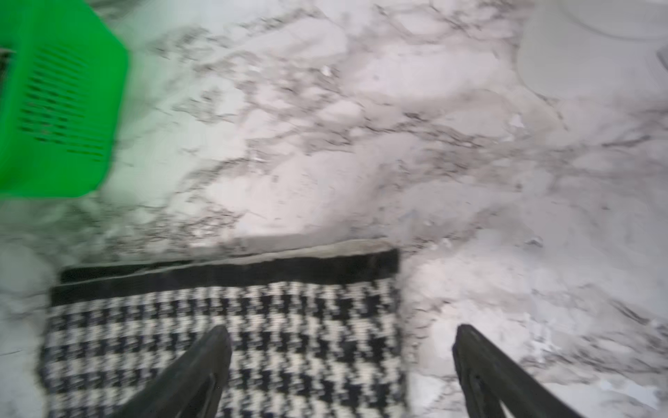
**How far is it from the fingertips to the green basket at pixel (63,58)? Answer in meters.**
The gap is 0.348 m.

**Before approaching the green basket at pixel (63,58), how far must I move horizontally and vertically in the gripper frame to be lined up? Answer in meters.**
It's 0.266 m left and 0.107 m up in the gripper's frame.

